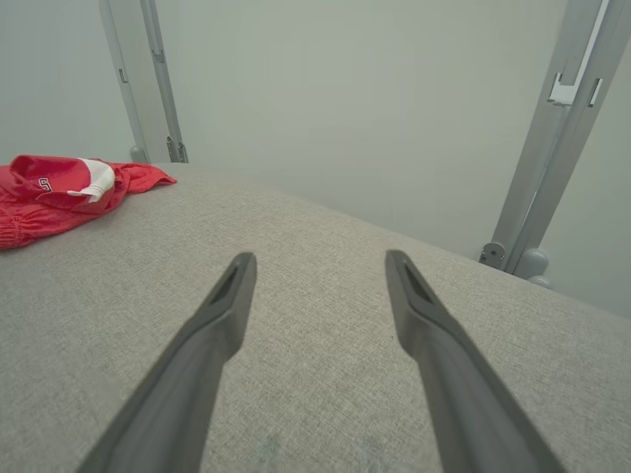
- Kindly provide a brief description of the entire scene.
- Two grey gripper fingers extend over a flat, speckled surface, with a crumpled red and white fabric item lying at the left. Behind the surface are plain pale panels and grey metal uprights.
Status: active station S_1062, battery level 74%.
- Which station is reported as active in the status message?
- Station S_1062
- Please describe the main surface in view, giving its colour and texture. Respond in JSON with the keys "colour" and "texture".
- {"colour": "greyish beige", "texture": "finely speckled, fabric-like"}
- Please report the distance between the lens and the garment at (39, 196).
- 0.313 m
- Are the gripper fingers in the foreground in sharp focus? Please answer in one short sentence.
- No, the gripper fingers appear somewhat blurred.
